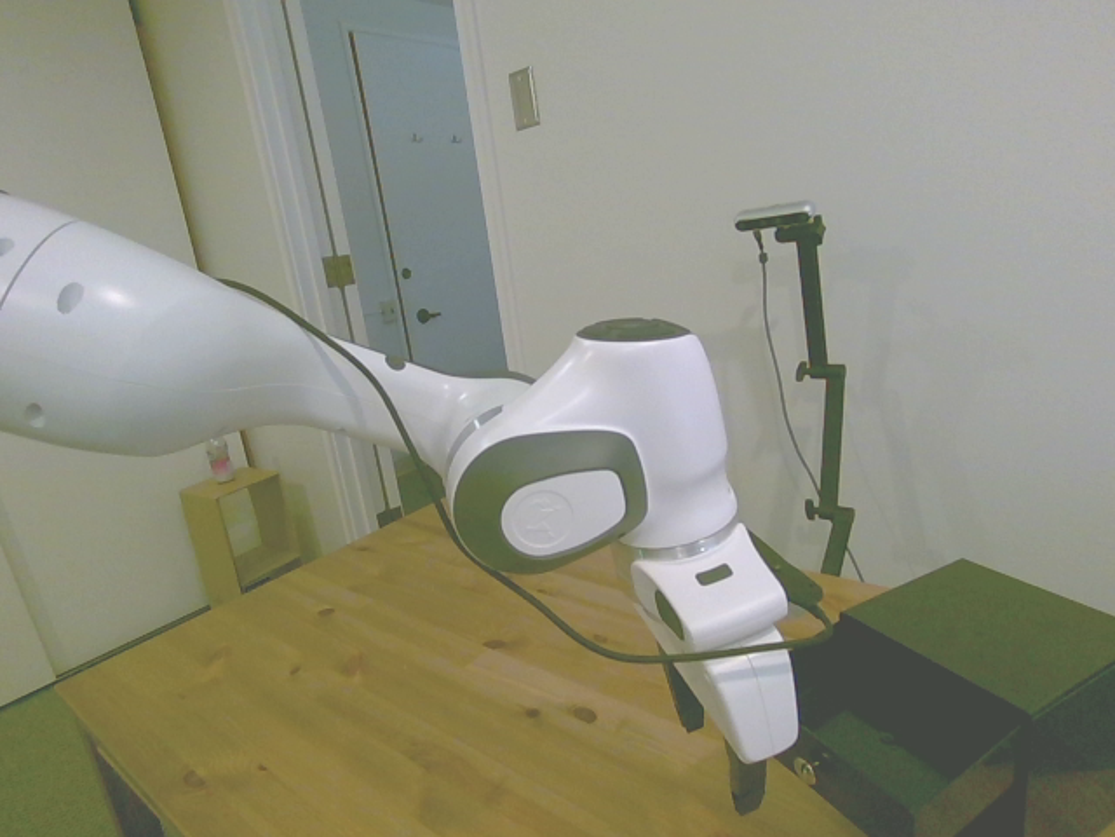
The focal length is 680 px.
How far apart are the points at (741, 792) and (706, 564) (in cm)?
17.6
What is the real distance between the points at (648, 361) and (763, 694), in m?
0.198
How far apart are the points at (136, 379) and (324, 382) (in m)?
0.134
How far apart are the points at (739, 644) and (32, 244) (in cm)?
40.3
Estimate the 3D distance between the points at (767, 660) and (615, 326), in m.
0.208
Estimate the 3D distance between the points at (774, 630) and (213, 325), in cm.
34.4
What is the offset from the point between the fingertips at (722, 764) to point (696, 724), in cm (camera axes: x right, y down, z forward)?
-1.3, -1.5, 3.6
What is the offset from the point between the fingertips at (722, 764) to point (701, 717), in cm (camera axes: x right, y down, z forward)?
-0.9, -2.1, 3.5
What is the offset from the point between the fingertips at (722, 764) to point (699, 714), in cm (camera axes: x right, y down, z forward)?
-1.0, -2.4, 3.4
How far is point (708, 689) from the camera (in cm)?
42.6
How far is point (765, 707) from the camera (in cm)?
38.6
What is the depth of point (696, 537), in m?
0.410
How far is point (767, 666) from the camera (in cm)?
38.5
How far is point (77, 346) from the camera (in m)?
0.297
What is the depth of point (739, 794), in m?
0.462
